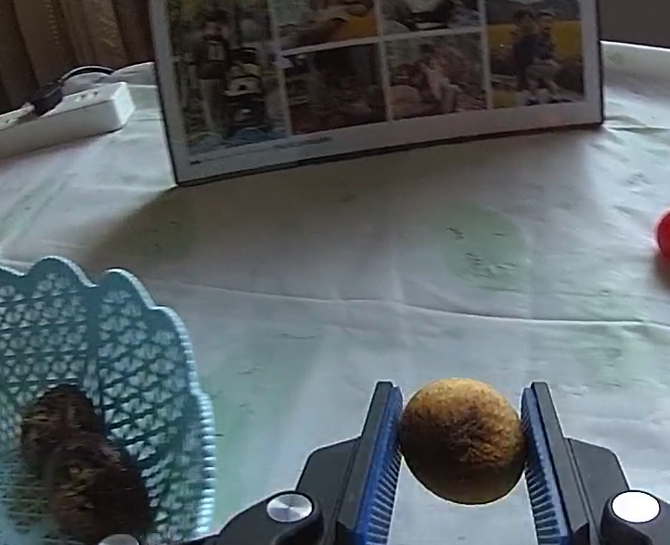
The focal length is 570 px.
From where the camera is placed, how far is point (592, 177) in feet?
1.008

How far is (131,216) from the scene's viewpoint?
353mm

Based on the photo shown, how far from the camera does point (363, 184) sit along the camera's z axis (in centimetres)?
33.7

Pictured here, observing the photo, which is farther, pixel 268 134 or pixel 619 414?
pixel 268 134

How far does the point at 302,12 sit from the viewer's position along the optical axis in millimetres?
328

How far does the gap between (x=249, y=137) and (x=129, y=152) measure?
0.419 feet

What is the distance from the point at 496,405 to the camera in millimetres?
111

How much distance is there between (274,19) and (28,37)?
0.625m

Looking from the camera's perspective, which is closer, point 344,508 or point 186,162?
point 344,508

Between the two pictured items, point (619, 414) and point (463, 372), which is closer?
point (619, 414)

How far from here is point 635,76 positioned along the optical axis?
1.285 feet

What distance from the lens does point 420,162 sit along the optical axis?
13.66 inches

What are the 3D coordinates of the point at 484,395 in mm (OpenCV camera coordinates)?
(31, 26, 114)

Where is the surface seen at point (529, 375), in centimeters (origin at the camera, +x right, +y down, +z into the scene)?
(7.6, 4.1, 21.4)

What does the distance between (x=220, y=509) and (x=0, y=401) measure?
12.3 centimetres

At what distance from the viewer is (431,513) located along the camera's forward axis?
17.8cm

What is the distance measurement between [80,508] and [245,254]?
166 millimetres

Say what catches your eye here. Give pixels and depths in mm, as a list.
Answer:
- light blue basket (0, 486): 206 mm
- table (371, 301): 261 mm
- white power strip (46, 124): 461 mm
- brown round fruit (464, 440): 106 mm
